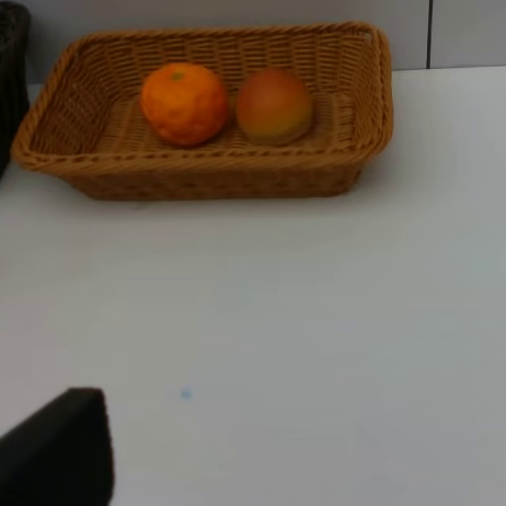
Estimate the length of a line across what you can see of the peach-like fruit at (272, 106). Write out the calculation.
Physical span ~ 7.0 cm
Edge pixels: (236, 106), (314, 106)
Span in pixels = 314 - 236 = 78 px
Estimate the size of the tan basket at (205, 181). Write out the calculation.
Physical span ~ 30.0 cm
Edge pixels: (23, 122), (393, 106)
Span in pixels = sqrt((393 - 23)**2 + (122 - 106)**2) = 370 px
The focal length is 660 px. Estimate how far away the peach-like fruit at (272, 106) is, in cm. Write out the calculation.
Distance from the camera = focal length * physical span / span in pixels = 660 * 7.0 / 78 = 59.2 cm
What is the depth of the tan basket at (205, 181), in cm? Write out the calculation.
Distance from the camera = focal length * physical span / span in pixels = 660 * 30.0 / 370 = 53.5 cm
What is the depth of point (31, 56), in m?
0.680
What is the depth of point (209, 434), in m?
0.419
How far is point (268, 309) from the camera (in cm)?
48.4
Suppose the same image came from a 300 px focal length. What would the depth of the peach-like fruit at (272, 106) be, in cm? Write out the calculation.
Distance from the camera = focal length * physical span / span in pixels = 300 * 7.0 / 78 = 26.9 cm
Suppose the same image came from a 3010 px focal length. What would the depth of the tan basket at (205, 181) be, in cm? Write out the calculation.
Distance from the camera = focal length * physical span / span in pixels = 3010 * 30.0 / 370 = 244.1 cm
